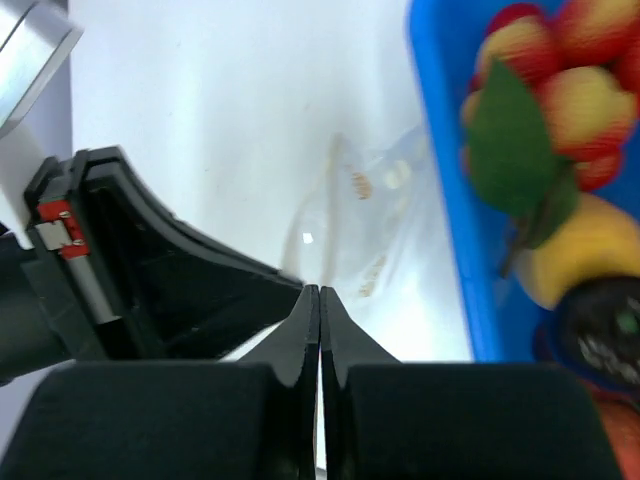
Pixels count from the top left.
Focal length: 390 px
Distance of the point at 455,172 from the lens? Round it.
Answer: I'd say 0.23 meters.
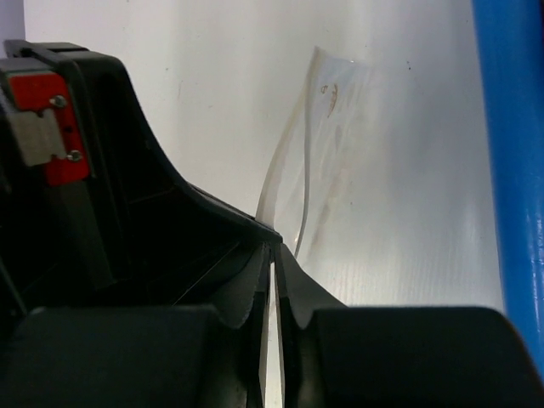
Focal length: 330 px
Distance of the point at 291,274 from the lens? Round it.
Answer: I'd say 0.11 meters.
